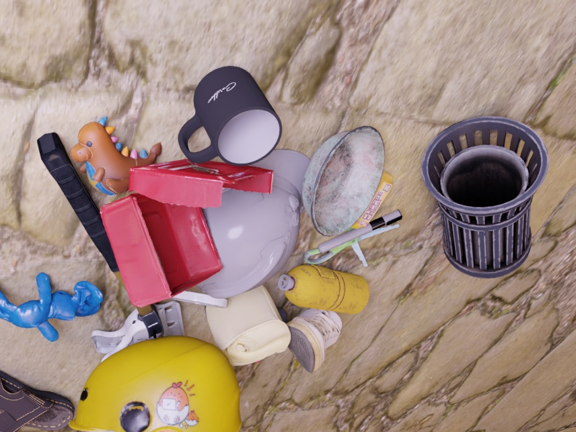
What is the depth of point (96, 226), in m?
0.767
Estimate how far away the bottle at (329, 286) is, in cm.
102.5
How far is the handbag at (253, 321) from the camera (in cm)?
97.0
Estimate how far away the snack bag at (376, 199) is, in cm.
94.0
